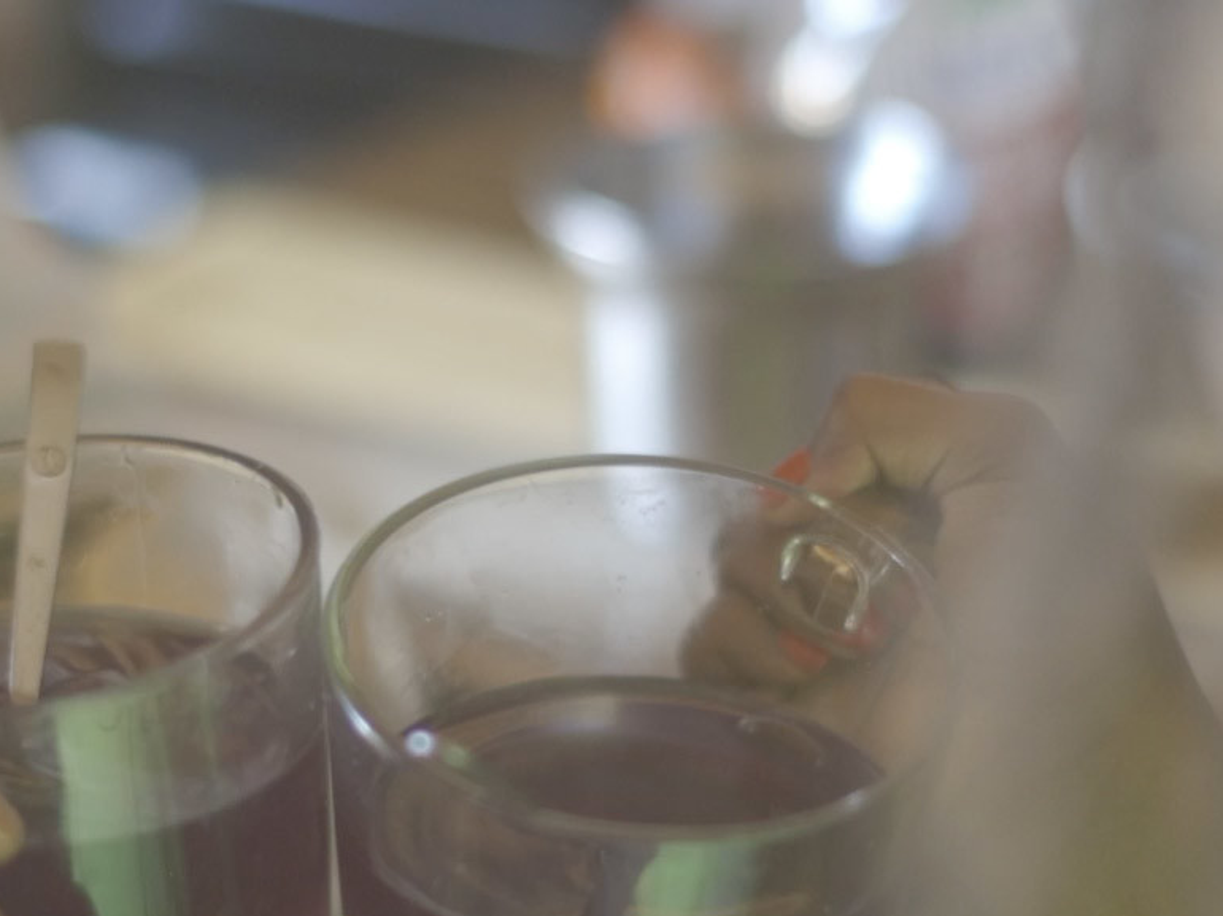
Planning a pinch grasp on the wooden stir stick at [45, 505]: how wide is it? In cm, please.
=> 0.6 cm
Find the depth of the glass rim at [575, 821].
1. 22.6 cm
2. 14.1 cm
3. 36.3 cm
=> 3
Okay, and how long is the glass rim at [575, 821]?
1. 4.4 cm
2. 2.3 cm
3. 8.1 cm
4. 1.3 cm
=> 3
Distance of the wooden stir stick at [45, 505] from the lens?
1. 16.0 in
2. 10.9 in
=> 1
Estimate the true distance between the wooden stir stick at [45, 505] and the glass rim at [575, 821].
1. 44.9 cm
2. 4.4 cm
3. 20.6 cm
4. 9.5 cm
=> 4
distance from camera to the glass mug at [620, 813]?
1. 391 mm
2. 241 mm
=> 1
